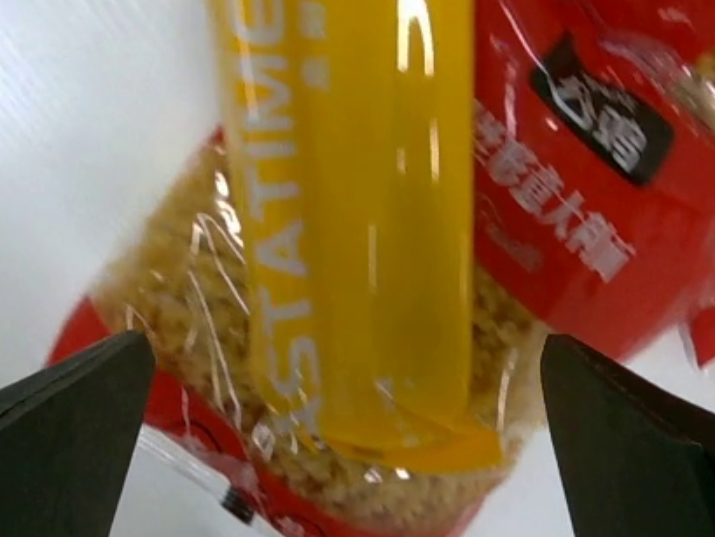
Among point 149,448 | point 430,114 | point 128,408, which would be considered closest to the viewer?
point 128,408

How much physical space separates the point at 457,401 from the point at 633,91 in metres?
0.106

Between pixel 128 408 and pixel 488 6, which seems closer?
pixel 128 408

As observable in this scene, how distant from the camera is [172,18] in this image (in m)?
0.218

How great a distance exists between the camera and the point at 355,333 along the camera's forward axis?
18.4 centimetres

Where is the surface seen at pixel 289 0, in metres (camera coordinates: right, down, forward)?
(-0.016, -0.061, 0.156)

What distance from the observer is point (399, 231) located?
0.581 feet

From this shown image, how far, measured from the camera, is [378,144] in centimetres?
16.8

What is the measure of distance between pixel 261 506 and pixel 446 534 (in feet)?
0.227

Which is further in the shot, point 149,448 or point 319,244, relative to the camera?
point 149,448

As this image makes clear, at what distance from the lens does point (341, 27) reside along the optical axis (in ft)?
0.520

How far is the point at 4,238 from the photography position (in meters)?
0.241

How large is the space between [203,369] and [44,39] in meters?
0.118

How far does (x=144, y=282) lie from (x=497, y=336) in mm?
118

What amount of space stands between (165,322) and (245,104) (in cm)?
9.6

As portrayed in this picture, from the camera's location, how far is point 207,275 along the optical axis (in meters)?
0.225

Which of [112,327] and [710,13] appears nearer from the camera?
[710,13]

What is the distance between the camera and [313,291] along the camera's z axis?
0.585ft

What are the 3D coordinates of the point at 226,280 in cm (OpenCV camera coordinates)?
(-4.3, 0.4, 22.5)

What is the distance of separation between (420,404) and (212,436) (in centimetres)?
8.1

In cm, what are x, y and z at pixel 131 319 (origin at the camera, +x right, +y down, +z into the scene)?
(-7.6, 1.7, 23.4)

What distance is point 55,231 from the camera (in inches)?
9.52

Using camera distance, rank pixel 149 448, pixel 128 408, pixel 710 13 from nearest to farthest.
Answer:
pixel 128 408
pixel 710 13
pixel 149 448
